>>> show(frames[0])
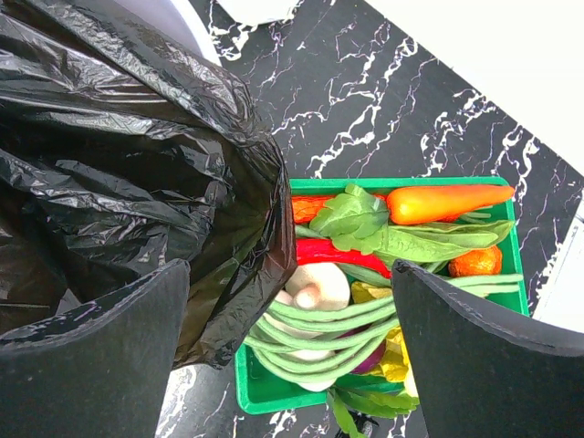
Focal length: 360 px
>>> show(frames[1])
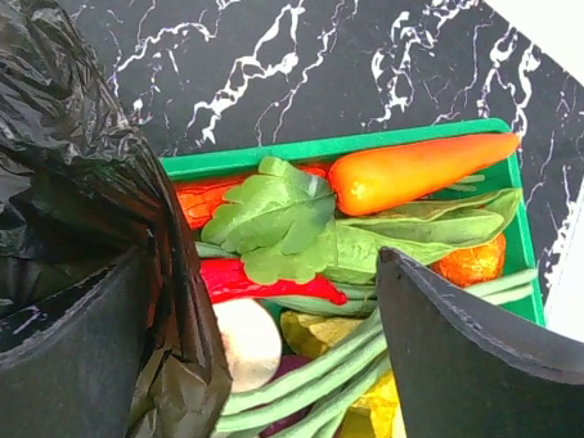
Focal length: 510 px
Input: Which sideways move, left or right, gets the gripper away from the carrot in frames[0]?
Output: left
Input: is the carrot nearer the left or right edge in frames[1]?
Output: right
